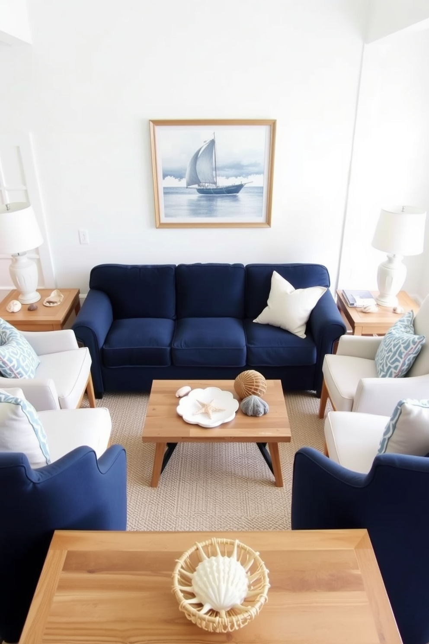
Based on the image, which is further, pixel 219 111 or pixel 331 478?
pixel 219 111

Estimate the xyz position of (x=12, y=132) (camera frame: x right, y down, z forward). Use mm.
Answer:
(-1430, -1341, 3277)

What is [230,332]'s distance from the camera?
318 cm

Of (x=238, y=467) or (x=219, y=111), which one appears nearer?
(x=238, y=467)

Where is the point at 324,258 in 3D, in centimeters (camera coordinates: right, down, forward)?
(88, -50, 368)

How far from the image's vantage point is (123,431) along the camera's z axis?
2920mm

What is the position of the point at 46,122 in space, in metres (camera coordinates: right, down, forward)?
(-1.18, -1.40, 3.26)

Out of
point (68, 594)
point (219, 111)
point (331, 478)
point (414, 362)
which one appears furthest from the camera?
point (219, 111)

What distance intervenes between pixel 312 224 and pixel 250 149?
736mm

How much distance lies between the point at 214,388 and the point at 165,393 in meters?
0.28

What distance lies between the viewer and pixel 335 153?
132 inches

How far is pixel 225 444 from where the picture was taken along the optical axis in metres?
2.83

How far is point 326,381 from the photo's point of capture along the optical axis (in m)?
2.80

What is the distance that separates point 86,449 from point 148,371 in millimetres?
1478

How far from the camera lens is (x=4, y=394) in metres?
1.72

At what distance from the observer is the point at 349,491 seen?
62.7 inches

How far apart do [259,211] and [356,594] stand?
271cm

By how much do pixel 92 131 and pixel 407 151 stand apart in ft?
7.42

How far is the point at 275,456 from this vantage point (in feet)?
8.08

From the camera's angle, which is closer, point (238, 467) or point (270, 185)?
point (238, 467)

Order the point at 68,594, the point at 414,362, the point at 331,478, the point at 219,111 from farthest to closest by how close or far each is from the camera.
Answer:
the point at 219,111, the point at 414,362, the point at 331,478, the point at 68,594

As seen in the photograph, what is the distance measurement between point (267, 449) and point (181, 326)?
1073 millimetres

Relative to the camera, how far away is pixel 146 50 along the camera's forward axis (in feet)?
10.1
